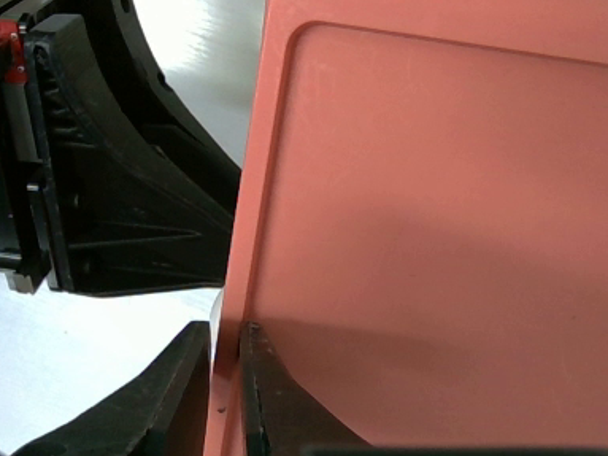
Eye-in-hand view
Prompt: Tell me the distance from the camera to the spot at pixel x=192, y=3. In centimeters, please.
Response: 34.1 cm.

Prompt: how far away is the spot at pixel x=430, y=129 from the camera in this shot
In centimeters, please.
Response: 13.5 cm.

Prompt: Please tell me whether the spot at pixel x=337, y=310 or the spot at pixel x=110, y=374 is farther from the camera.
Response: The spot at pixel x=110, y=374.

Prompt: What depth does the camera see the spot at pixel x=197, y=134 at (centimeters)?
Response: 24.2 cm.

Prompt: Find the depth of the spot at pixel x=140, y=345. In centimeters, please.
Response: 38.9 cm.

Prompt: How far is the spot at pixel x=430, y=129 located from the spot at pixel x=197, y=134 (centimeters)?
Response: 12.8 cm.

